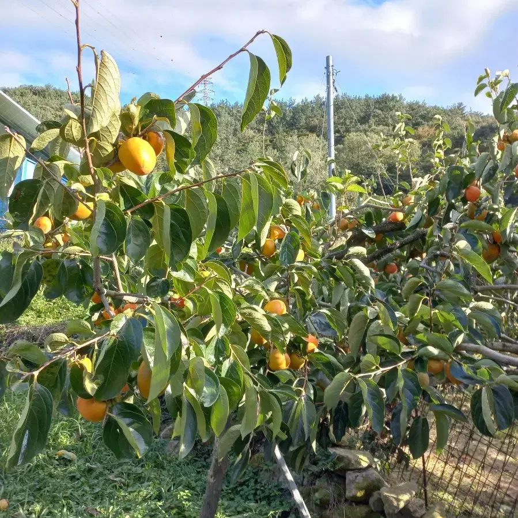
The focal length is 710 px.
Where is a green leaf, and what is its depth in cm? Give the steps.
Pixel: (163, 348)
Opposite edges: (155, 397), (167, 310)
Span in pixels = sqrt((167 - 155)^2 + (397 - 310)^2) = 88 px
Actual span ≈ 14.5 cm
Distance from the camera = focal length * actual span / span in pixels = 710 * 14.5 / 88 = 117.0 cm
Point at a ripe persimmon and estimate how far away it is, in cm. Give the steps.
Pixel: (137, 156)
Opposite edges: (124, 141), (151, 170)
Span in pixels = sqrt((151 - 124)^2 + (170 - 141)^2) = 40 px
Actual span ≈ 7.0 cm
Distance from the camera = focal length * actual span / span in pixels = 710 * 7.0 / 40 = 124.2 cm
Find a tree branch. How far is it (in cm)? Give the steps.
Pixel: (184, 188)
Opposite edges: (125, 210), (246, 169)
Span in pixels = sqrt((246 - 125)^2 + (210 - 169)^2) = 128 px
Actual span ≈ 22.6 cm
Distance from the camera = focal length * actual span / span in pixels = 710 * 22.6 / 128 = 125.4 cm
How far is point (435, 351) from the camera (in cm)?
153.0
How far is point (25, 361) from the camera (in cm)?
130.8
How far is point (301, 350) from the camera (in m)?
1.678
